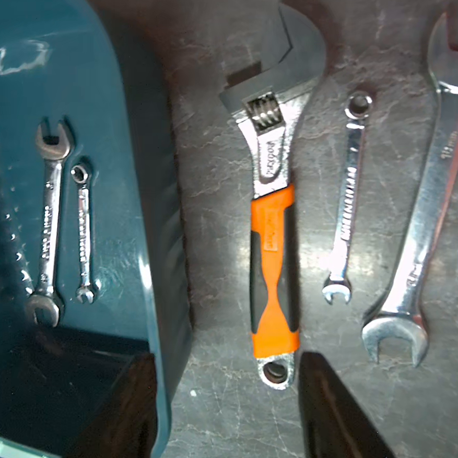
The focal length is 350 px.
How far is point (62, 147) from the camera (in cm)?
22.8
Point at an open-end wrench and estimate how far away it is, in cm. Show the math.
Location: (45, 306)
Endpoints: (43, 324), (52, 143)
Size in the image = √((52 - 43)² + (324 - 143)²) = 181 px
Actual size ≈ 13.7 cm
Depth = focal length · actual size / size in the image = 350 · 13.7 / 181 = 26.5 cm
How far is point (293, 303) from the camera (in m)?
0.200
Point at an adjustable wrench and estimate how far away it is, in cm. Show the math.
Location: (265, 102)
Endpoints: (250, 316), (280, 5)
Size in the image = √((280 - 250)² + (316 - 5)²) = 312 px
Actual size ≈ 15.8 cm
Depth = focal length · actual size / size in the image = 350 · 15.8 / 312 = 17.7 cm
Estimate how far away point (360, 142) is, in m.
0.177
